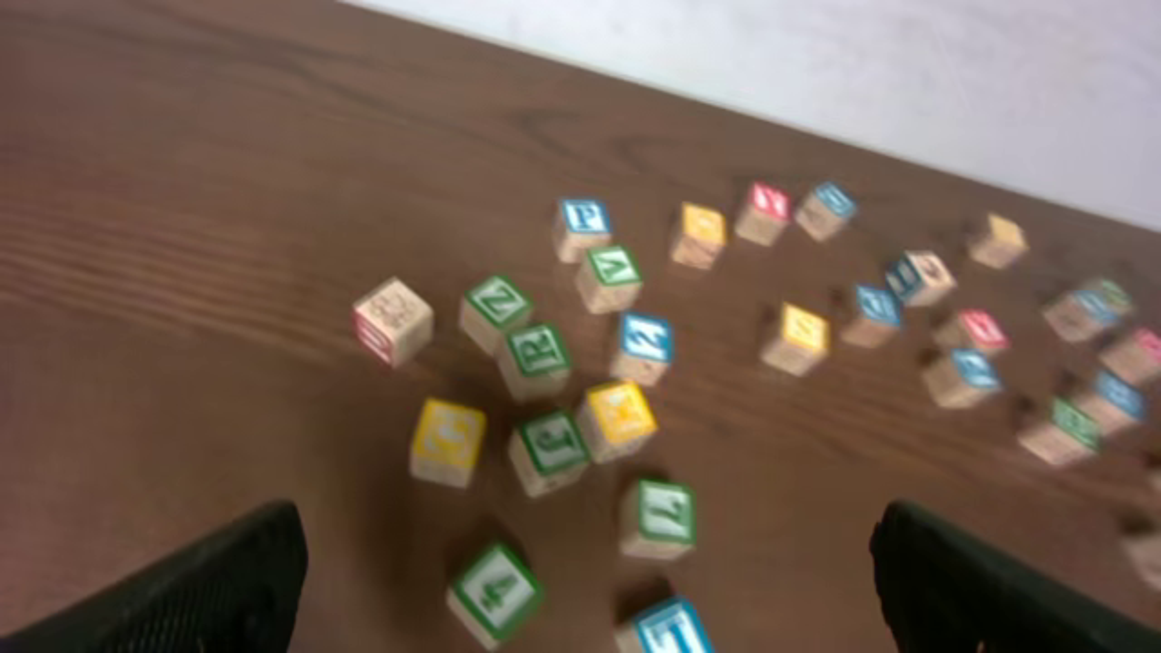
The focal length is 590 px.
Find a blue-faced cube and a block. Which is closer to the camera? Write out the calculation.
Blue-faced cube: pixel (583, 229), depth ≈ 38.9 cm
Block: pixel (392, 314), depth ≈ 31.8 cm
Comparison: 31.8 < 38.9
Answer: block
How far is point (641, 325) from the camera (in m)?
0.358
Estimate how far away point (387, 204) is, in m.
0.401
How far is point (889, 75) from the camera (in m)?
0.532
